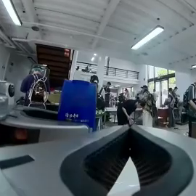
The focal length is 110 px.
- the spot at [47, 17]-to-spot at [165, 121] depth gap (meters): 1.88
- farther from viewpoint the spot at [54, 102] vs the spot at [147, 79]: spot at [147, 79]
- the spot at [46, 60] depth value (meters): 4.10
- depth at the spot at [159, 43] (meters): 2.68
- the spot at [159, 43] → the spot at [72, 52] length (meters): 3.04
